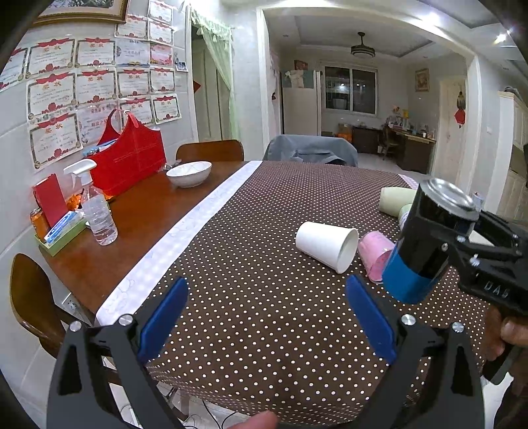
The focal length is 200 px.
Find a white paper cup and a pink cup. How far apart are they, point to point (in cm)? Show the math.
White paper cup: pixel (327, 240), depth ≈ 29.0 cm
Pink cup: pixel (375, 256), depth ≈ 26.8 cm
Offset in the image plane ≈ 7.6 cm
Depth offset = 29.0 - 26.8 = 2.2 cm
Total distance = sqrt(offset in the image plane^2 + depth offset^2) = sqrt(7.6^2 + 2.2^2) = 7.9 cm
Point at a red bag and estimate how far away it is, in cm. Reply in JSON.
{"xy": [127, 158], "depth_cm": 69.6}
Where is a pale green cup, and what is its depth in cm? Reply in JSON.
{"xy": [394, 199], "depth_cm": 40.5}
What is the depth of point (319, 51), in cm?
338.3
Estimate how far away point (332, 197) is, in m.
0.54
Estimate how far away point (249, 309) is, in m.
0.25
